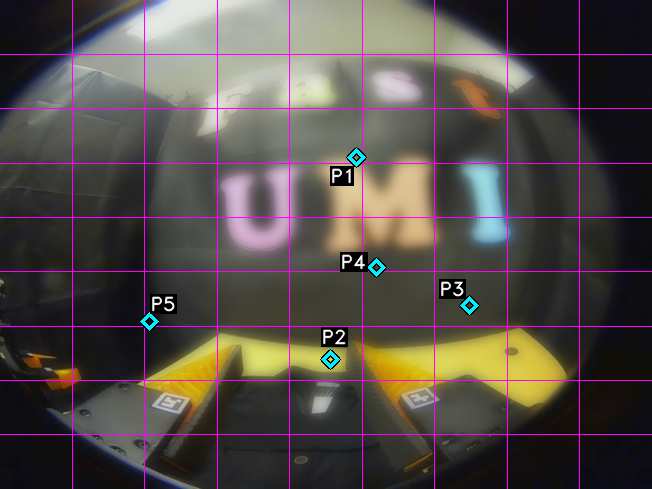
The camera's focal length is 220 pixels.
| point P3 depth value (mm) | 568 |
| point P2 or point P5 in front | point P2 |
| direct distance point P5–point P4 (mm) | 943 |
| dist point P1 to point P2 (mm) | 663 |
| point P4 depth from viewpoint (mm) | 613 |
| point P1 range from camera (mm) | 646 |
